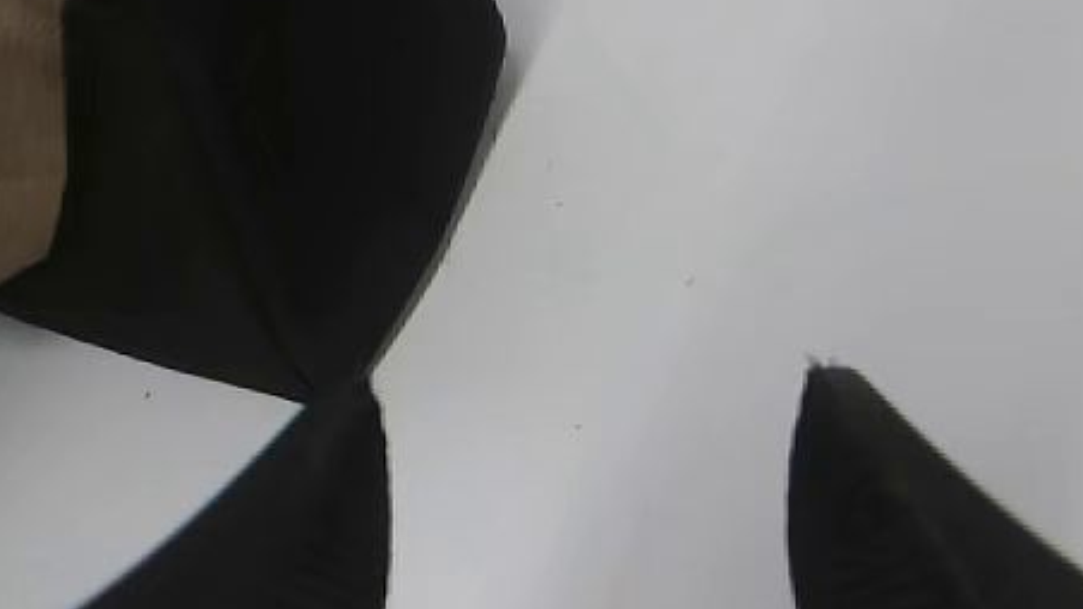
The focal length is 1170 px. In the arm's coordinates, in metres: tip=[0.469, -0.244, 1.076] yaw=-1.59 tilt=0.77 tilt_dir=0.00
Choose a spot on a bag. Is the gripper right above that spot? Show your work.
Bag: at (243, 56)
Going straight down, the gripper lands at: (600, 590)
Error right in the image ≈ -0.087 m
Error up in the image ≈ 0.123 m
Image right, in the arm's axes = (cos(yaw), sin(yaw)) = (cos(-1.59), sin(-1.59)) = (-0.019, -1.000)
Image up, in the arm's axes = (-sin(yaw), cos(yaw)) = (1.000, -0.019)
Move = error right · image right + error up · image up = -0.087 · (-0.019, -1.000) + 0.123 · (1.000, -0.019) = (0.125, 0.085) m
New position = tip + move = (0.469, -0.244) + (0.125, 0.085) = (0.594, -0.159) m
Distance to move = √(0.125² + 0.085²) = 0.151 m
Lined up (within 0.02 m)? 0.151 ≥ 0.02, so no
